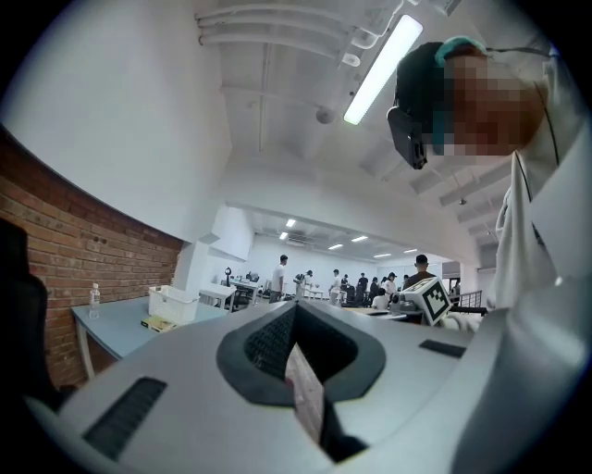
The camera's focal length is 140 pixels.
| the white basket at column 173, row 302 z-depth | 0.73 meters |
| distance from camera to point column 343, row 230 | 2.34 meters |
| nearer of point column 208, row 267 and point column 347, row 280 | point column 208, row 267 |
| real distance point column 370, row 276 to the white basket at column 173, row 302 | 5.94 meters |
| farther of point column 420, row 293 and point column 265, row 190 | point column 265, row 190 |
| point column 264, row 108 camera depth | 1.40 meters |
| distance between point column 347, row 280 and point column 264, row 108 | 5.43 meters |
